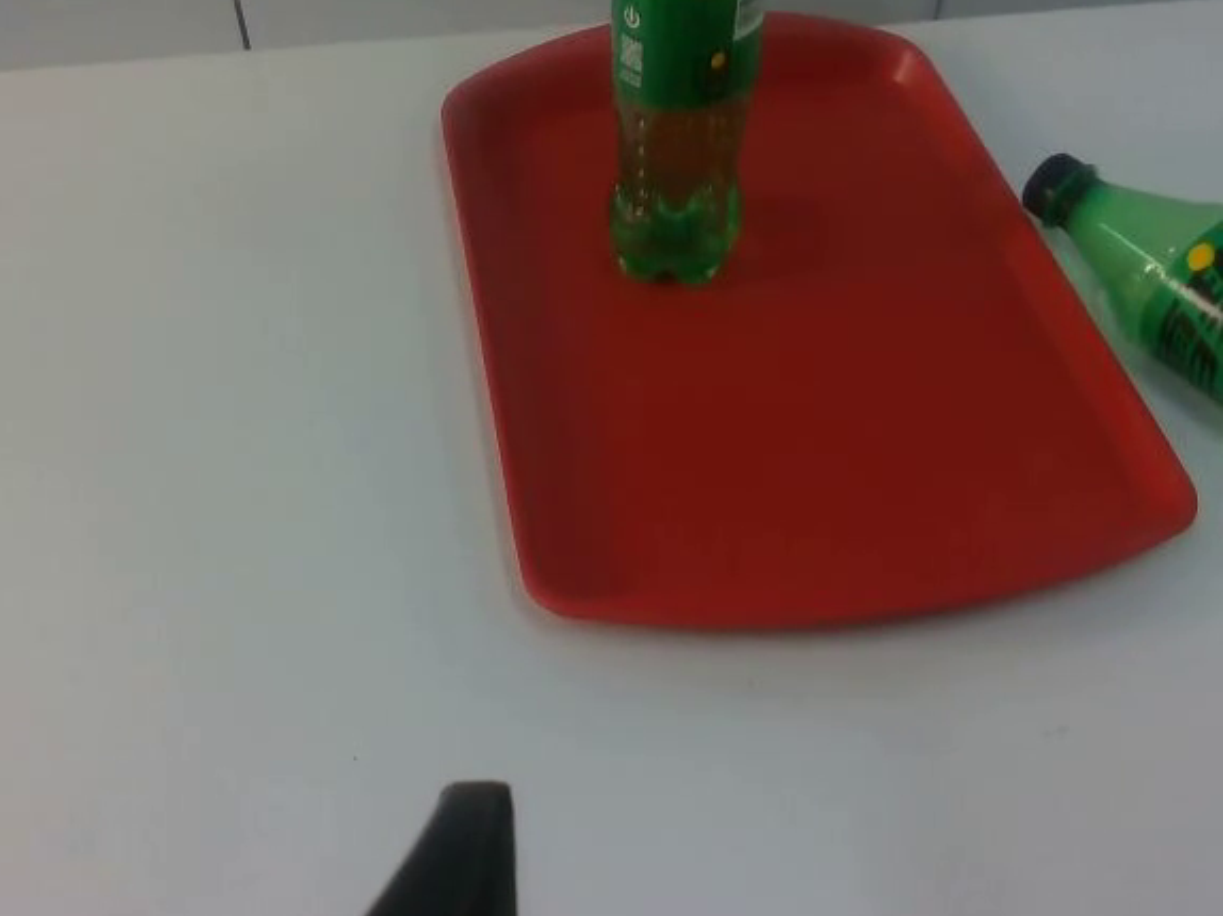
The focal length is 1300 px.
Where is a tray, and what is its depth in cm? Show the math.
Pixel: (819, 444)
Opposite edges: (487, 373), (1056, 264)
Span in pixels = √((1056 − 487)² + (373 − 264)²) = 579 px
Actual span ≈ 25.7 cm
Distance from the camera = focal length × actual span ÷ span in pixels = 1300 × 25.7 ÷ 579 = 57.7 cm
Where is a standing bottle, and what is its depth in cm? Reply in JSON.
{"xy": [682, 148], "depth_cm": 53.3}
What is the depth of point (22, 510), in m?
0.514
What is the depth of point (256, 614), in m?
0.480
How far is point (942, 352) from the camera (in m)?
0.559
